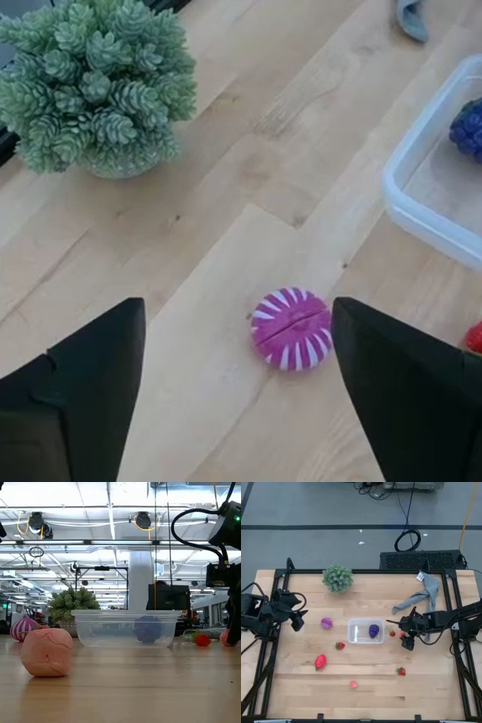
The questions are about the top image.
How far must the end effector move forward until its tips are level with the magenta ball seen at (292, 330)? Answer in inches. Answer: 5.7 inches
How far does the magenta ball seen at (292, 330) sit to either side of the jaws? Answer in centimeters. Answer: right 4.6 centimeters
